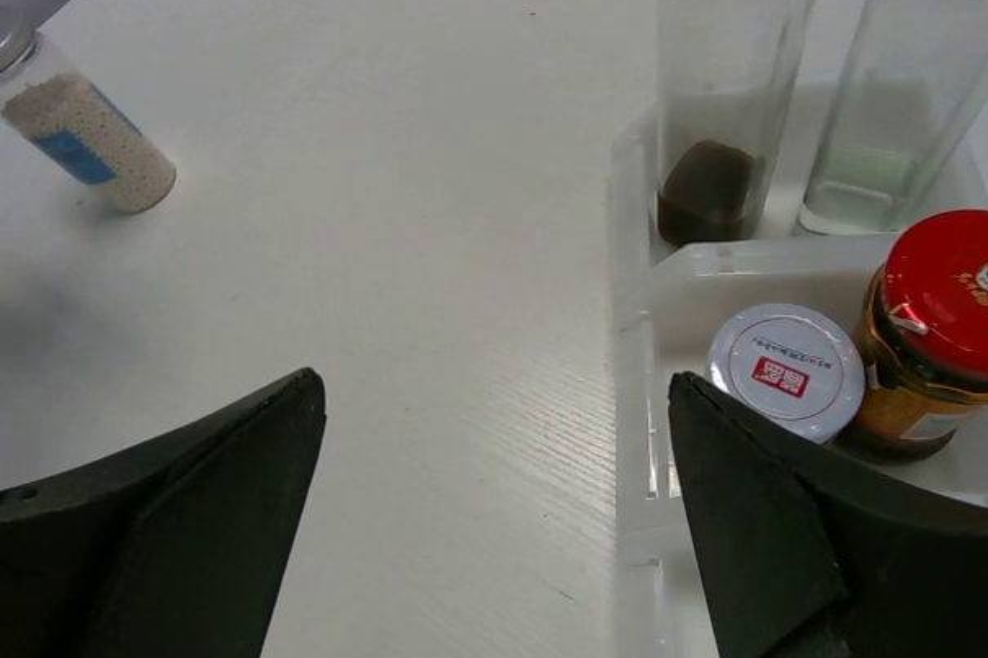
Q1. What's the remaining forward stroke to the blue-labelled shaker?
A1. 29.3 centimetres

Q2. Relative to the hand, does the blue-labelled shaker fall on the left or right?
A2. Left

